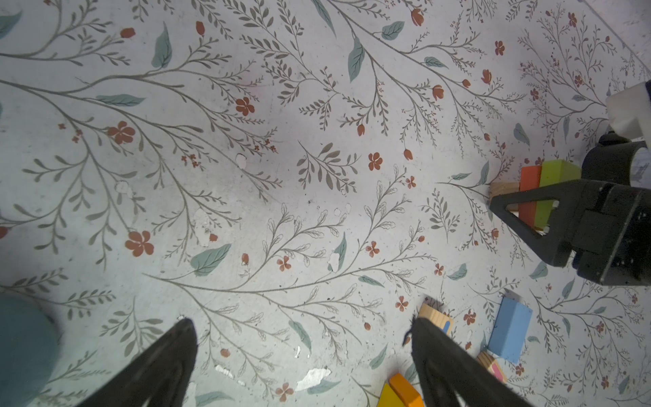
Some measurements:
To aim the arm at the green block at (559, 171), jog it 23.4 cm right and 1.6 cm up.
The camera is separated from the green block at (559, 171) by 21.0 cm.
